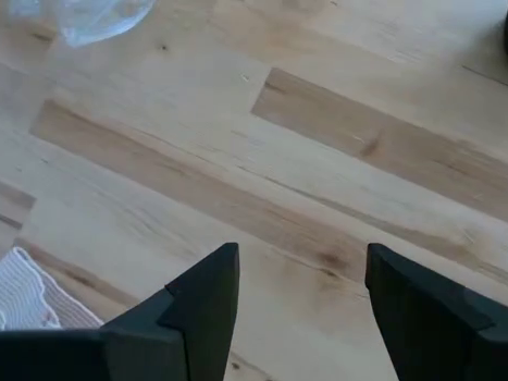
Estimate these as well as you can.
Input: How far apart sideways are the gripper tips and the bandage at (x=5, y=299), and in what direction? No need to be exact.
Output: Left 0.21 meters
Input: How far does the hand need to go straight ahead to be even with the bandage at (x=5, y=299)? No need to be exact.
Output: 0.13 meters
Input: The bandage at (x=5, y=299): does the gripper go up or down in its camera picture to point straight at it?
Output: Down
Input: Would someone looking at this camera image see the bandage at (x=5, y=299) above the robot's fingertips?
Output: No
